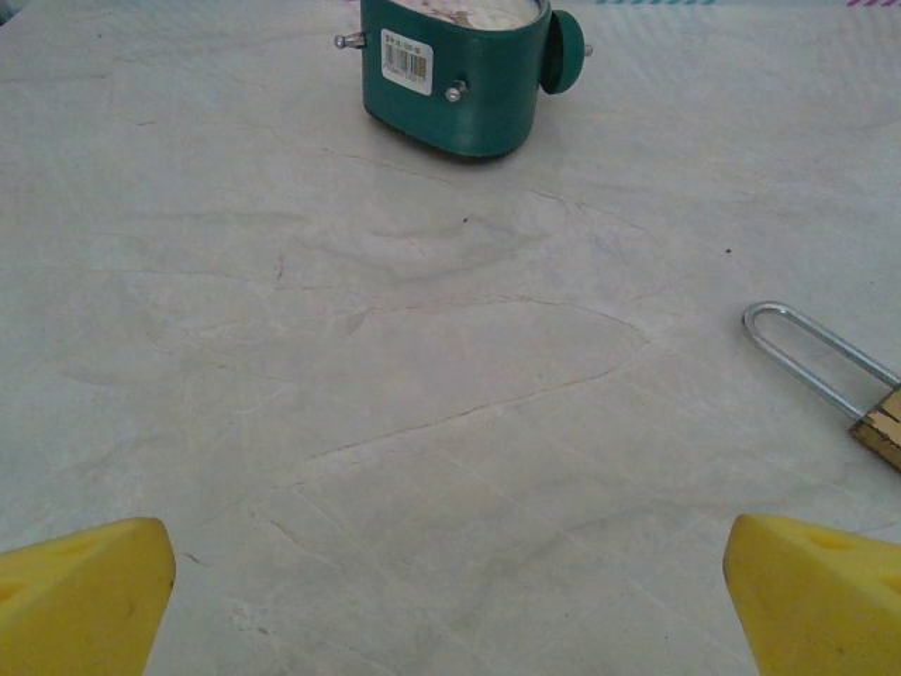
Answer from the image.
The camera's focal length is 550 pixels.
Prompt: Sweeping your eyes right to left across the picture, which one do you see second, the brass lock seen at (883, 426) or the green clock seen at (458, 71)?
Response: the green clock

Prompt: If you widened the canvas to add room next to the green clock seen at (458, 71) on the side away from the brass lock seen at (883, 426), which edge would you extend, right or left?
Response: left

